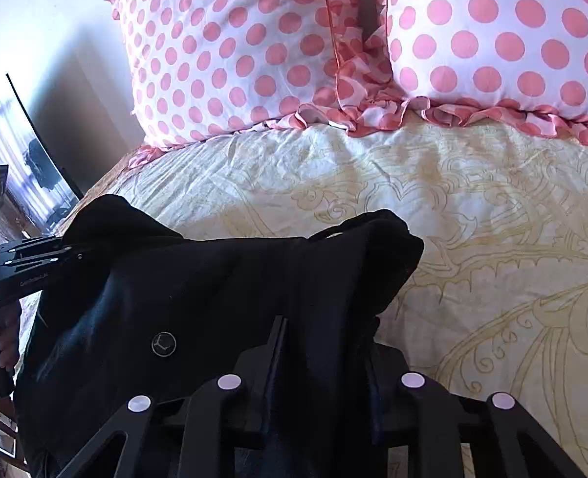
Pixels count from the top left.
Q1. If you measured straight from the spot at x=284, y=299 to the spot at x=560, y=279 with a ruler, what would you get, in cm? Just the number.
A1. 14.6

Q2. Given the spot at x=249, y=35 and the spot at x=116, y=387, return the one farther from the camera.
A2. spot at x=249, y=35

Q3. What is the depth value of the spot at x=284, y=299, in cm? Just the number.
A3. 13.1

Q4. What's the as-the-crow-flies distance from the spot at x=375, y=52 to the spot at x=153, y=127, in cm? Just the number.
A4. 38.4

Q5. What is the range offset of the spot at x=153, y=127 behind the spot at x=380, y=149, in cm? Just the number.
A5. 22.2

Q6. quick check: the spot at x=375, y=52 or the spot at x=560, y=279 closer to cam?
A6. spot at x=560, y=279

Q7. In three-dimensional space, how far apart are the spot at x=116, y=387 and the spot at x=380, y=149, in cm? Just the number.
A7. 25.7

